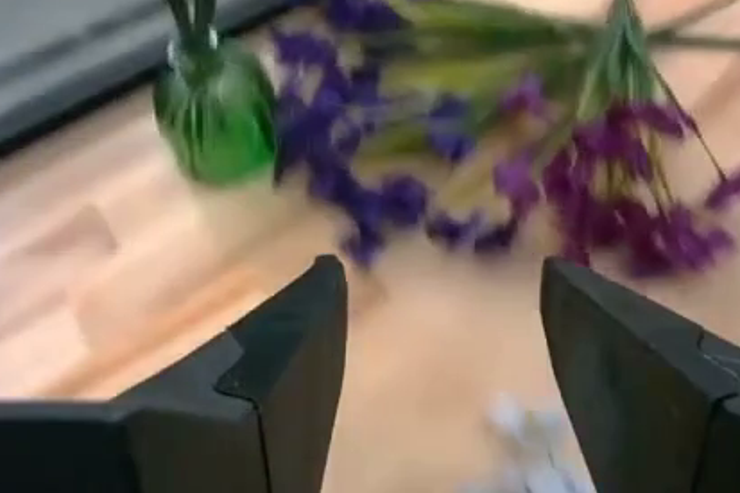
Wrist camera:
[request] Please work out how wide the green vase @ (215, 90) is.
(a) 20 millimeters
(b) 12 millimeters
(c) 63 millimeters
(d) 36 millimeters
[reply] (c) 63 millimeters
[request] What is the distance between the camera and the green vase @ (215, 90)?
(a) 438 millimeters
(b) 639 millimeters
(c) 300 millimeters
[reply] (c) 300 millimeters
